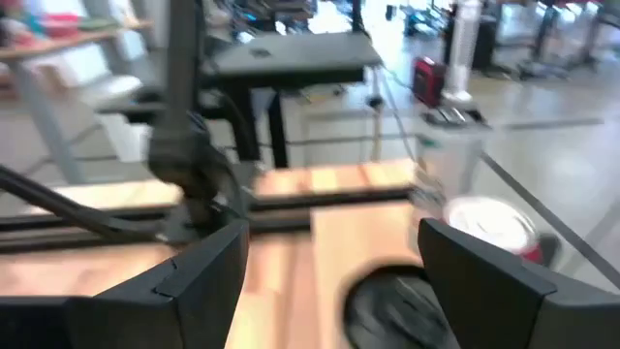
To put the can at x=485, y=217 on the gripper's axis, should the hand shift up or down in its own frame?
down
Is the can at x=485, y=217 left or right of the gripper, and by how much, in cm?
11.2cm right
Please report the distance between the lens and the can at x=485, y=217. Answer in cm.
roughly 21.8cm
